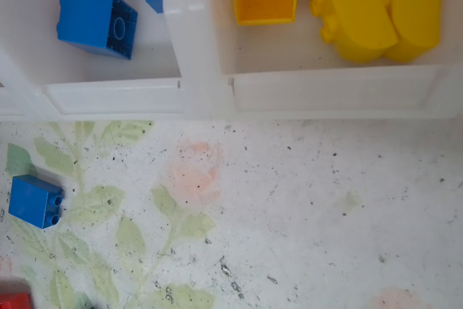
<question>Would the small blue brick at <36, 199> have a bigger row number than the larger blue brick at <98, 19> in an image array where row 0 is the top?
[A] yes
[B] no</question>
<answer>[A] yes</answer>
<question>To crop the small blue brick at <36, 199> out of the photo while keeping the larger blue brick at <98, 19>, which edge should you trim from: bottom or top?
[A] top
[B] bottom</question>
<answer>[B] bottom</answer>
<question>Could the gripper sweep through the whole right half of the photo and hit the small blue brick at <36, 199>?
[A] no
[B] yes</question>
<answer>[A] no</answer>
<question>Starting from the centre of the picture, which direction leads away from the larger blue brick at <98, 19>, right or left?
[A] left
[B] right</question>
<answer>[B] right</answer>
